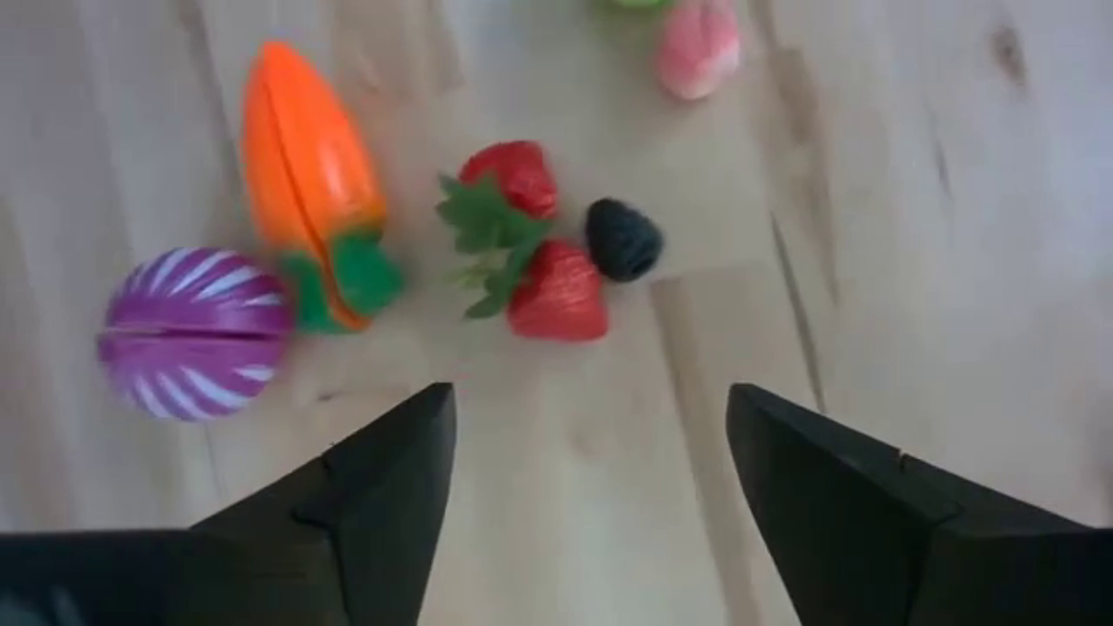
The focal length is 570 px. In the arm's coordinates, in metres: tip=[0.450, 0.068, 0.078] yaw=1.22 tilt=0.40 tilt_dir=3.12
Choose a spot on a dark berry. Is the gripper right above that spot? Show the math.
Dark berry: at (621, 239)
Going straight down, the gripper lands at: (620, 373)
Offset right in the picture ≈ 0.000 m
Offset up in the picture ≈ 0.044 m
Picture right, in the arm's axes = (cos(yaw), sin(yaw)) = (cos(1.22), sin(1.22)) = (0.344, 0.939)
Picture up, in the arm's axes = (-sin(yaw), cos(yaw)) = (-0.939, 0.344)
Move = offset right × picture right + offset up × picture up = 0.000 × (0.344, 0.939) + 0.044 × (-0.939, 0.344) = (-0.041, 0.015) m
Goal = tip + move = (0.450, 0.068) + (-0.041, 0.015) = (0.409, 0.083) m
Length of the move = √((-0.041)² + 0.015²) = 0.044 m
Lined up (within 0.02 m)? 0.044 ≥ 0.02, so no
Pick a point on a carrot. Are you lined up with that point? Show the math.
Carrot: at (315, 174)
Going straight down, the gripper lands at: (620, 373)
Offset right in the picture ≈ -0.090 m
Offset up in the picture ≈ 0.061 m
Picture right, in the arm's axes = (cos(yaw), sin(yaw)) = (cos(1.22), sin(1.22)) = (0.344, 0.939)
Picture up, in the arm's axes = (-sin(yaw), cos(yaw)) = (-0.939, 0.344)
Move = offset right × picture right + offset up × picture up = -0.090 × (0.344, 0.939) + 0.061 × (-0.939, 0.344) = (-0.088, -0.064) m
Goal = tip + move = (0.450, 0.068) + (-0.088, -0.064) = (0.362, 0.004) m
Length of the move = √((-0.088)² + (-0.064)²) = 0.109 m
Lined up (within 0.02 m)? 0.109 ≥ 0.02, so no
